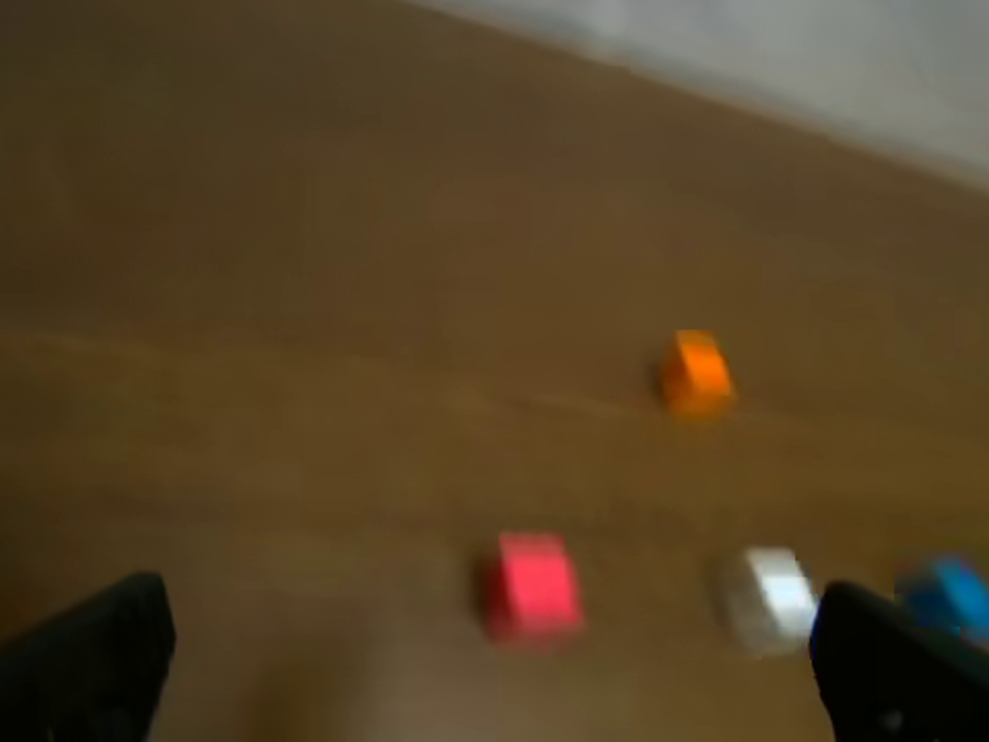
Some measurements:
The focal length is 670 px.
[request] Can you estimate how wide the orange cube at pixel (693, 380) actually is in mm?
[reply] Probably around 35 millimeters.
[request] Guess how far the red cube at pixel (532, 611) is from the lens. I need it in mm.
[reply] Looks like 249 millimeters.
[request] what is distance between the red cube at pixel (532, 611) and the orange cube at pixel (693, 380)
I need it in mm.
[reply] roughly 157 millimeters
